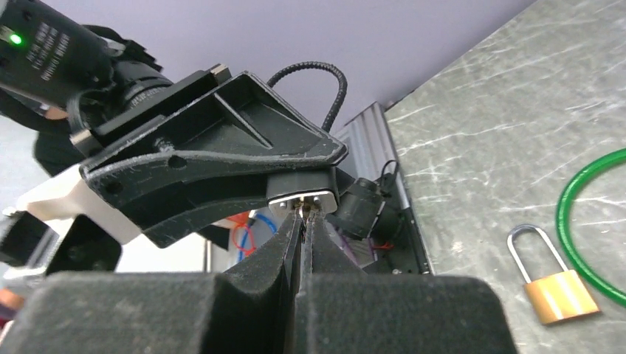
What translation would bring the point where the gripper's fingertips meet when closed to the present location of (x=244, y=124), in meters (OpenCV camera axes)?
(-0.032, -0.045, 0.016)

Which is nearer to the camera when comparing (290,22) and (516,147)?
(516,147)

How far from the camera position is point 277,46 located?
0.592m

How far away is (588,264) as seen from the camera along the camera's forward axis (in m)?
0.351

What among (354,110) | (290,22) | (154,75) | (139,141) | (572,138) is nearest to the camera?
(139,141)

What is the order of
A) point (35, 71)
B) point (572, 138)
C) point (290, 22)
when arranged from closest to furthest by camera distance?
point (35, 71), point (572, 138), point (290, 22)

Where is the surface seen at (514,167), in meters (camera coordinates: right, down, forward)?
(0.276, -0.011, 0.449)

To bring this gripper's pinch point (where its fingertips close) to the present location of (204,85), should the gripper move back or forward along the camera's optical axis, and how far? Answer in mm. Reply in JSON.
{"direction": "forward", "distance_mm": 35}

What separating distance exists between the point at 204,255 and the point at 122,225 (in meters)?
2.838

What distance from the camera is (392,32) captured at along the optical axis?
585mm

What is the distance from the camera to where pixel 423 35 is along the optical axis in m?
0.592

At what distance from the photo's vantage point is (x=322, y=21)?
1.844 feet

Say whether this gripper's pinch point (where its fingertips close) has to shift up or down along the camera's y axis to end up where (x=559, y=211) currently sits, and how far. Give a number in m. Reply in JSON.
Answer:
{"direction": "down", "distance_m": 0.024}

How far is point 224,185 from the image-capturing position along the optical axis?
0.616 ft

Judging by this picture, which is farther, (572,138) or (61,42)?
(572,138)

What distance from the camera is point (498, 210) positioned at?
0.443 m

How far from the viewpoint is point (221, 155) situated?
6.04 inches

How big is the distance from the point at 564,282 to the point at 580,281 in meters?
0.015

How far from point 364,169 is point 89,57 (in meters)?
0.529

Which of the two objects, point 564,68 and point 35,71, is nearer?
point 35,71

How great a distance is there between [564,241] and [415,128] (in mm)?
312

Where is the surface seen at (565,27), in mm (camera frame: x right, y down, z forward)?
(369, -222, 475)

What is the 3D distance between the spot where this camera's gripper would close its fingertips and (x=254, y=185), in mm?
47

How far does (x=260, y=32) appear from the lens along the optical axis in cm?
56.7

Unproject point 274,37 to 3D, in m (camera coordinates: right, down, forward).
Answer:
(-0.081, -0.249, 0.577)

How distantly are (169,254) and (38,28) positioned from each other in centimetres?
271.3

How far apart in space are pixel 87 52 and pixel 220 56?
1.417 feet
